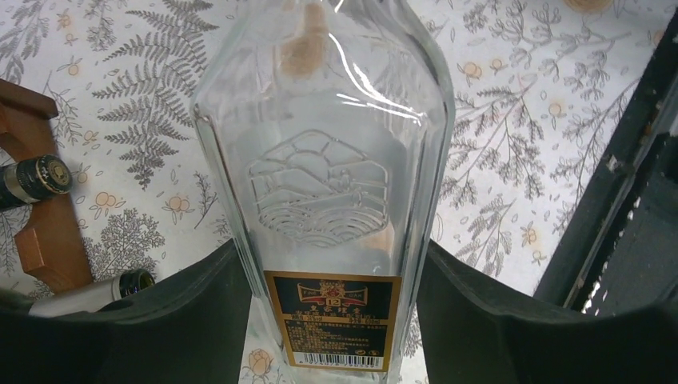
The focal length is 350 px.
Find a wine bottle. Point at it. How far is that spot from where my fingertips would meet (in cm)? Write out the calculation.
Where the fingertips would meet: pixel (335, 239), depth ≈ 14.9 cm
Wine bottle: pixel (36, 179), depth ≈ 22.5 cm
Ahead = object depth - fingertip depth = 22.5 - 14.9 = 7.6 cm
Right of the fingertips ≈ -20.0 cm
Down from the fingertips ≈ -2.9 cm
Total distance = √(ahead² + right² + down²) = √(7.6² + (-20.0)² + (-2.9)²) = 21.6 cm
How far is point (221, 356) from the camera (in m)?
0.10
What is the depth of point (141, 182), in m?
0.27
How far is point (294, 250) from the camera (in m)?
0.10
